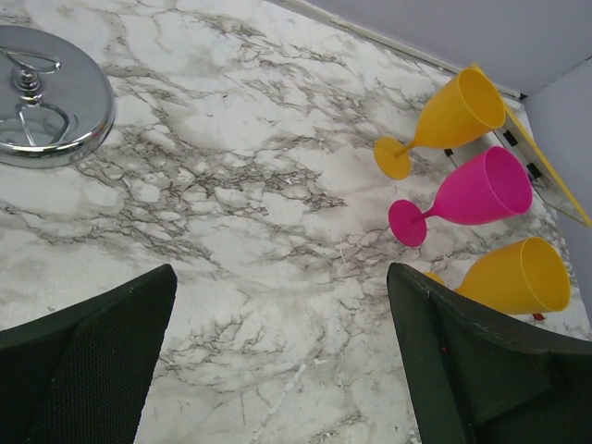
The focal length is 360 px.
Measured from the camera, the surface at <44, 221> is 33.0 cm away.
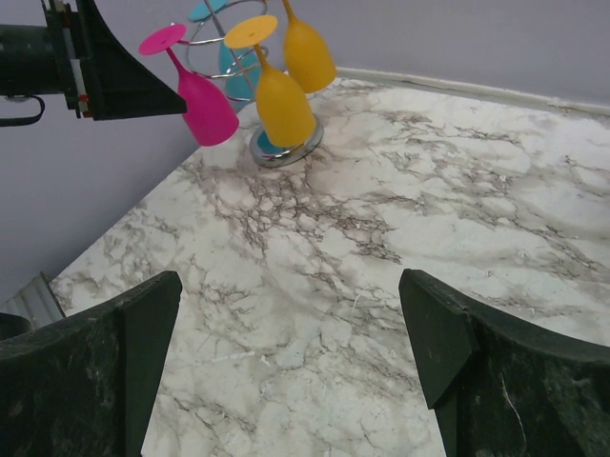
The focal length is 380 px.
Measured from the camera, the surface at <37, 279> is 73.6 cm away.
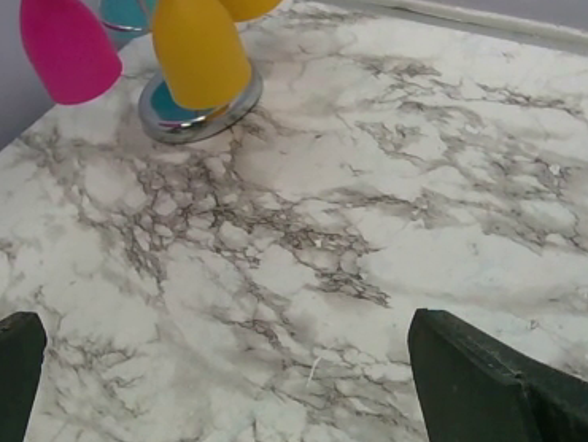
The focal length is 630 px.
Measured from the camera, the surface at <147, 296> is 55.6 cm away.
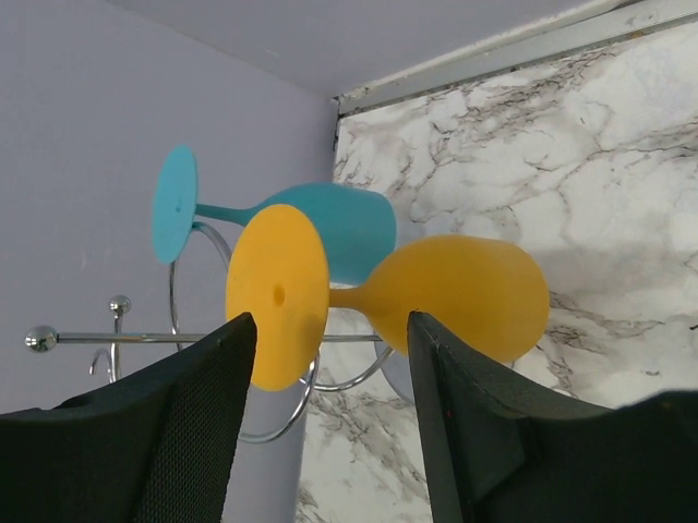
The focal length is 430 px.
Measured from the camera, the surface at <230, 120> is 49.3 cm away.
